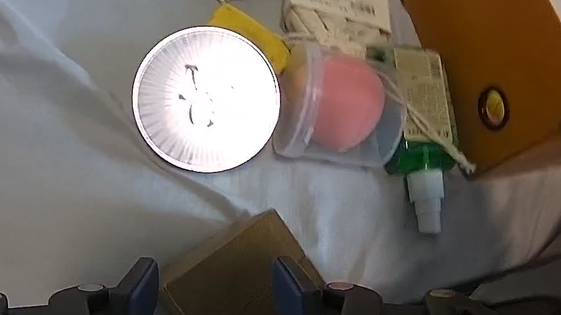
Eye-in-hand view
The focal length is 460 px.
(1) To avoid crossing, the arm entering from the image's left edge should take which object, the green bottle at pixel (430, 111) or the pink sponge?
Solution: the pink sponge
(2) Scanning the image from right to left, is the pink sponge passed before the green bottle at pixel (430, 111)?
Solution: no
